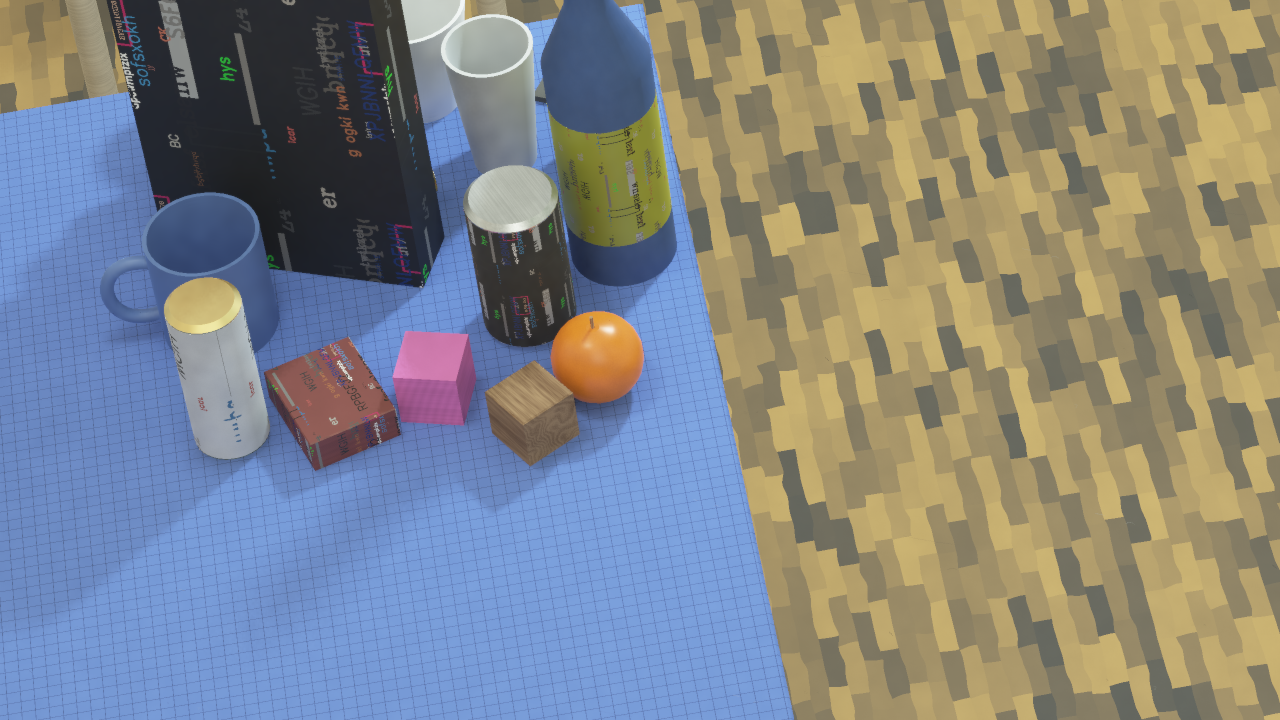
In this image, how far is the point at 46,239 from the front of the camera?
3.709 m

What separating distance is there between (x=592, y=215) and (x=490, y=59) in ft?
0.593

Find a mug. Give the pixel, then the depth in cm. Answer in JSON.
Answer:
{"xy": [201, 252], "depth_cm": 363.2}

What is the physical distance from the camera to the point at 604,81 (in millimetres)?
3478

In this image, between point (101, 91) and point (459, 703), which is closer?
point (459, 703)

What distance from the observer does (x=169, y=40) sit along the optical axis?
3.517m

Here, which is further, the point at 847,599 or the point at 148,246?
the point at 847,599

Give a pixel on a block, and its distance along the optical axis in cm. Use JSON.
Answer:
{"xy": [532, 413], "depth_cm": 347.8}

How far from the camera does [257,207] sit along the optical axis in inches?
142.45

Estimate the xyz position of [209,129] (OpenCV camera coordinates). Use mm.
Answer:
(-301, -161, 3572)

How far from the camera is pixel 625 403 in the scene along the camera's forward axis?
11.600 ft

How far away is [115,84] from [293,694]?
1559 mm

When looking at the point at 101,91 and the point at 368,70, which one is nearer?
the point at 368,70

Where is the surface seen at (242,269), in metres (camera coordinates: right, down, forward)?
(-0.276, -0.063, 3.551)

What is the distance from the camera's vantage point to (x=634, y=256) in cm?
359.6

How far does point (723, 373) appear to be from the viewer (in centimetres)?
470.3

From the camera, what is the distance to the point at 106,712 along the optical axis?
338.9 centimetres

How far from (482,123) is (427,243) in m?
0.099

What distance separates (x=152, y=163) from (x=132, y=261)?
0.272 ft
